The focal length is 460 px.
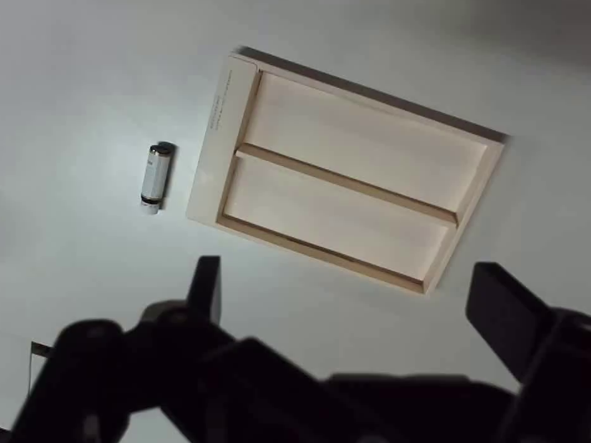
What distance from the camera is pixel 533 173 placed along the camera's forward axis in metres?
0.491

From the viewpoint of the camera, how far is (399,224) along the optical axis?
520mm

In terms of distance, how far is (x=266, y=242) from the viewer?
0.528 meters

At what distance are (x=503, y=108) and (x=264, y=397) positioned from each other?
0.466 metres

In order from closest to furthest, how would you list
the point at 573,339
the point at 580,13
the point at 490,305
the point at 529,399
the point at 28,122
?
the point at 529,399 → the point at 573,339 → the point at 490,305 → the point at 580,13 → the point at 28,122

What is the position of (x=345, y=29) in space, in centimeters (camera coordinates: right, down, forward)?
(4.9, -18.8, 46.1)

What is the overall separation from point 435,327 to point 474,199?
160mm

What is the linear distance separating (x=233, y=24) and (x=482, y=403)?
0.453 m

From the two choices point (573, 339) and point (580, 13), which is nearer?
point (573, 339)

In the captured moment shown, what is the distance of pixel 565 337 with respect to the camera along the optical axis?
11.5 cm

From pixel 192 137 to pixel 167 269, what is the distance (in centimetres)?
17.0

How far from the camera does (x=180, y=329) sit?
0.359ft

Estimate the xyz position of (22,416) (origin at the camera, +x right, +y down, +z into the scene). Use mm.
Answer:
(-49, 35, 79)

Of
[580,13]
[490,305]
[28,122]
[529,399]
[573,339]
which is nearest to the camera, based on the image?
[529,399]

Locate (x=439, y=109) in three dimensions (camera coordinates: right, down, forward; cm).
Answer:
(14.3, -11.3, 47.9)

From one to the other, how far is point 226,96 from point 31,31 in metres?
0.228

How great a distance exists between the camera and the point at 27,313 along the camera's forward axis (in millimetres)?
604

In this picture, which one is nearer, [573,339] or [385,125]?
[573,339]

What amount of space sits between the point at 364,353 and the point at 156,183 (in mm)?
324

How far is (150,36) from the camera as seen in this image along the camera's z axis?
478mm

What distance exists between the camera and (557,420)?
0.079 metres

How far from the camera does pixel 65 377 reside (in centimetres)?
8.9

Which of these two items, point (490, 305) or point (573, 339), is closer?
point (573, 339)
